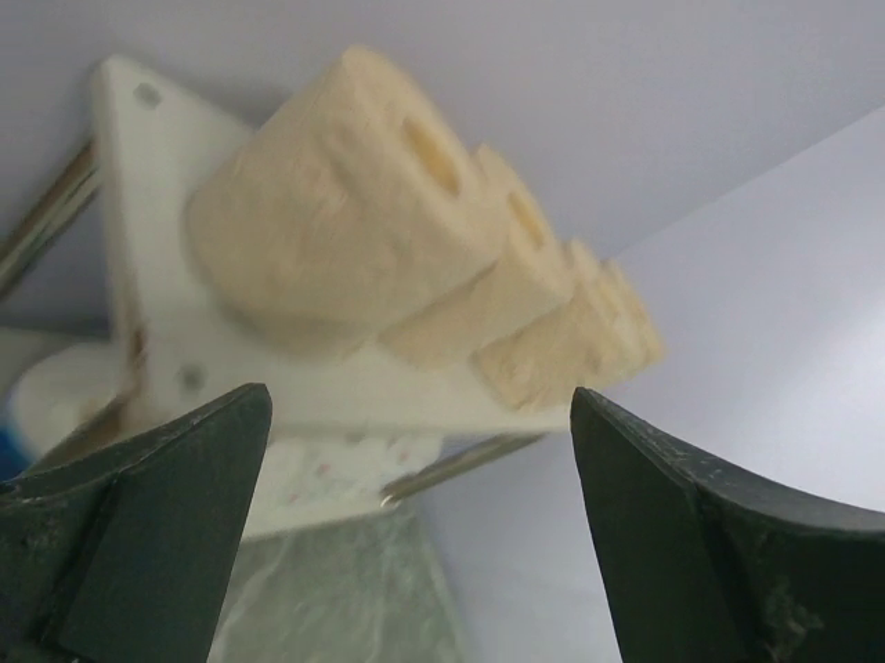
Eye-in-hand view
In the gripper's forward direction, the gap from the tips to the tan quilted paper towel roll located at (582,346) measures 7 inches.
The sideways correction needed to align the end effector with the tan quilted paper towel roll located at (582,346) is 4 inches right.
